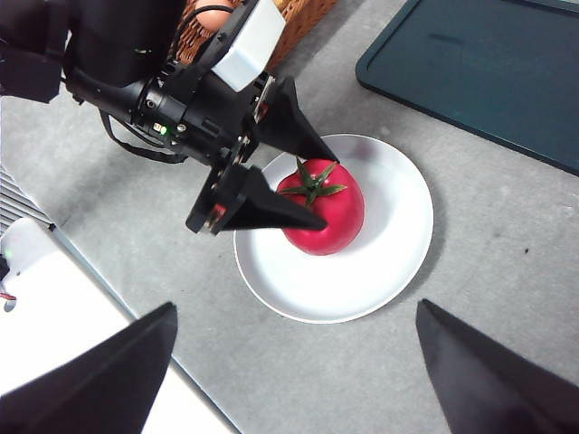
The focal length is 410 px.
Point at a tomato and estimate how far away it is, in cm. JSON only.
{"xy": [335, 212], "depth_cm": 32.8}
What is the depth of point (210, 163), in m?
0.278
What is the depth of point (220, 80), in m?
0.255
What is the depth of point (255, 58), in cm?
22.5
